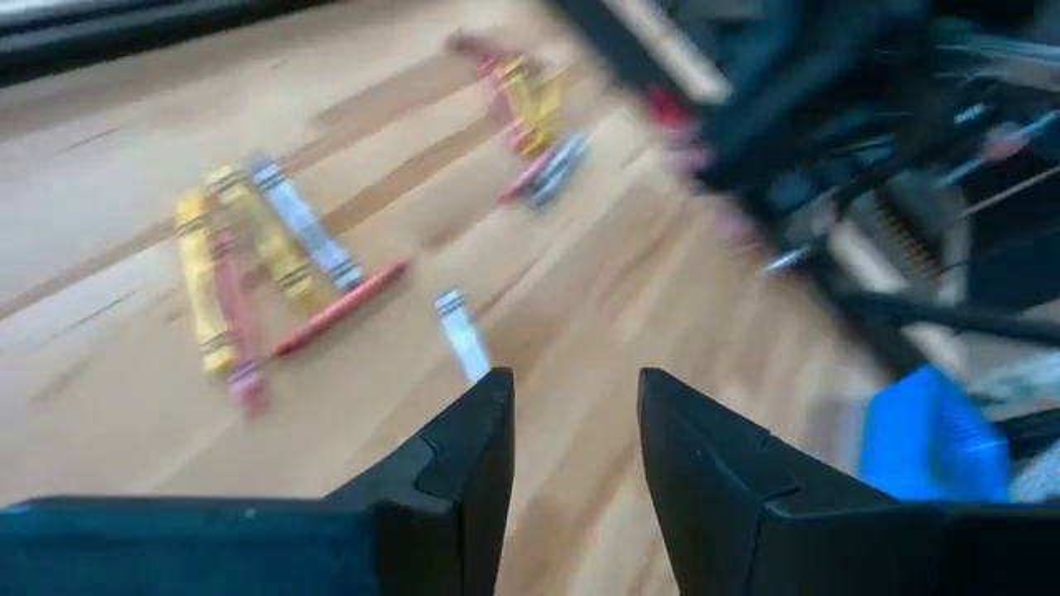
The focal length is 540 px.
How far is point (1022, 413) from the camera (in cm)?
55.9
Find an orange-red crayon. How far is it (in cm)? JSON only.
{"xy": [355, 298], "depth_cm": 28.5}
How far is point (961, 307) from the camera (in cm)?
52.5
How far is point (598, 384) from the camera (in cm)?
35.6
